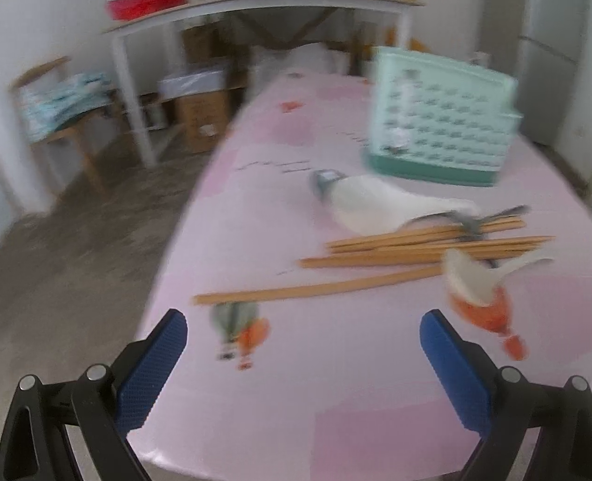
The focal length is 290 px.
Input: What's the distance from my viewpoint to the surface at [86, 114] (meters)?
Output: 0.833m
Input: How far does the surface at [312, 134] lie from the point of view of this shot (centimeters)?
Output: 37.3cm
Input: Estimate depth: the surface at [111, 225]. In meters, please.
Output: 0.929m
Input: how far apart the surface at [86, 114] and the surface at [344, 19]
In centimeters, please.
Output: 156.9cm
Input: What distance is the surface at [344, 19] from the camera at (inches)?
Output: 55.2in
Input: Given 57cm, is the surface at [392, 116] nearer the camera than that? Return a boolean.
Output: True
